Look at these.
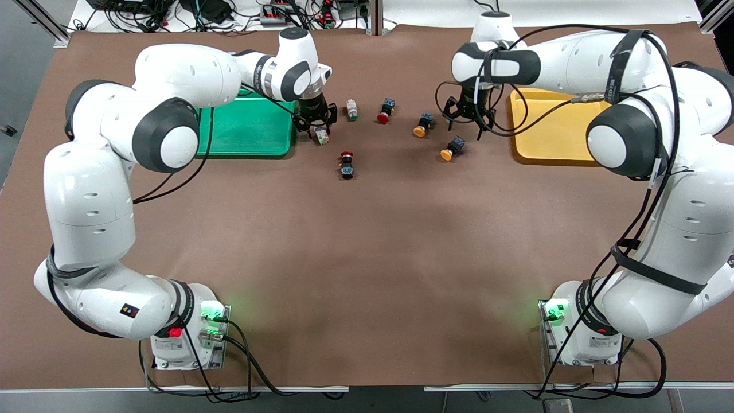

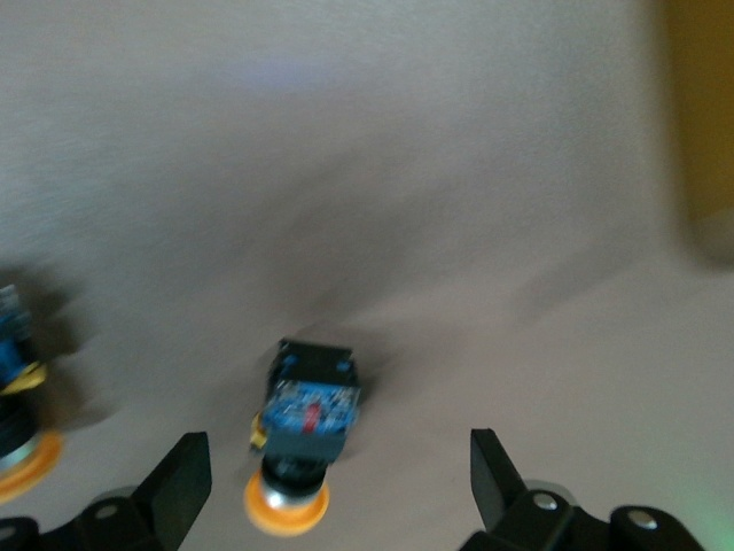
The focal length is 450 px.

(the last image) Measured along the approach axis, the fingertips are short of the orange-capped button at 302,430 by 0.6 inches.
